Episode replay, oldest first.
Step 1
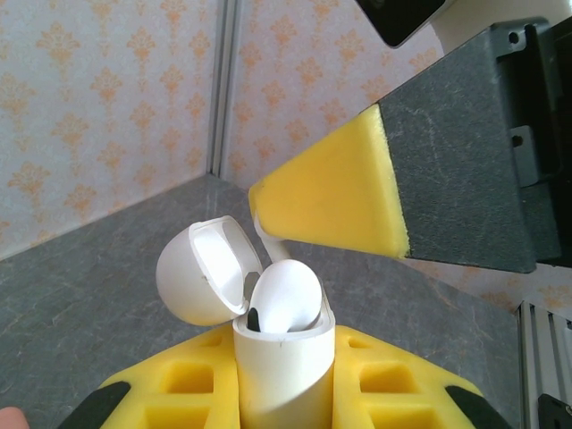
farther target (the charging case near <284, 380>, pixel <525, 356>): pixel <525, 356>
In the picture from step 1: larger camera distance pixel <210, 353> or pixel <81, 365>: pixel <81, 365>
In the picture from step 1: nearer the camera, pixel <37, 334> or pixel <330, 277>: pixel <37, 334>
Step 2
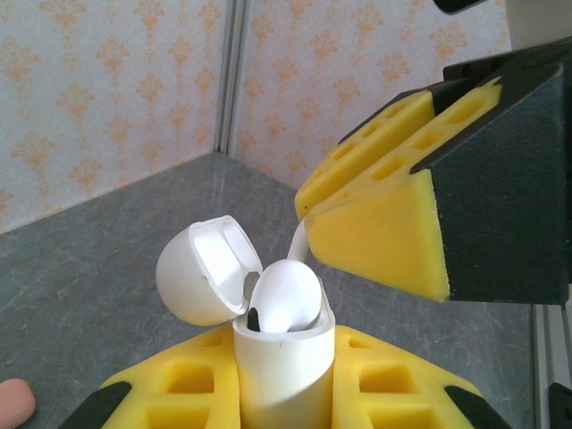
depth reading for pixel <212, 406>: 0.056 metres
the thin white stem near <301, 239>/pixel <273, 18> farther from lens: pixel <273, 18>
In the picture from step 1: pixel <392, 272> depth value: 0.652 metres
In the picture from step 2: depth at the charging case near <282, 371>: 0.064 metres
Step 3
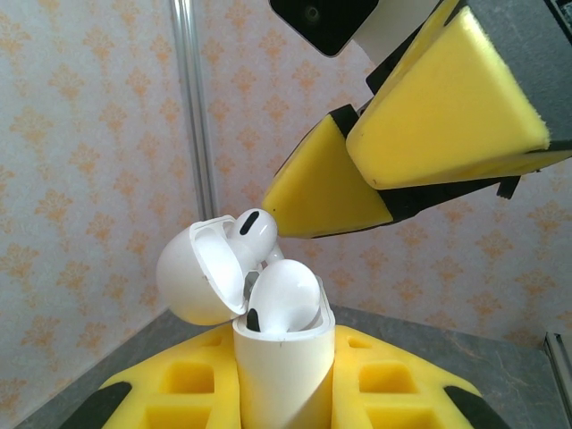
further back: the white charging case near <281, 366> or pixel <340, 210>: pixel <340, 210>
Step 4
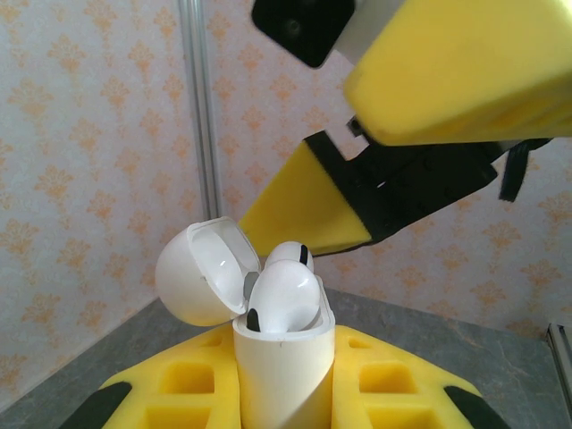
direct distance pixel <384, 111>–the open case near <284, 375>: 0.051 metres
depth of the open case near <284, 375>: 0.063 metres
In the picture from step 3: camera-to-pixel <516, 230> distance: 0.598 metres
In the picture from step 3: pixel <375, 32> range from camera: 0.150 metres
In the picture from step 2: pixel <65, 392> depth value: 0.344 metres
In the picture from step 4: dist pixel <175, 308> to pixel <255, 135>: 0.722 metres
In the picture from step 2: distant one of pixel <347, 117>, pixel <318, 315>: pixel <347, 117>
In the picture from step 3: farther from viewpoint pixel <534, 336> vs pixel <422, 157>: pixel <534, 336>
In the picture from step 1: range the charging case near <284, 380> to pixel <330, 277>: 0.555 metres
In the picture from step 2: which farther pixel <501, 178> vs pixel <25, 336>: pixel <25, 336>
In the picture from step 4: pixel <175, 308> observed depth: 0.067 metres
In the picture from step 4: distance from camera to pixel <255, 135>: 0.763 metres
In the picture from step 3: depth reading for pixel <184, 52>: 0.740 metres
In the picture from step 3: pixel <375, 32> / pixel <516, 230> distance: 0.586 metres
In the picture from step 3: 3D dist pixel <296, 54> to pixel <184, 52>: 0.248 metres
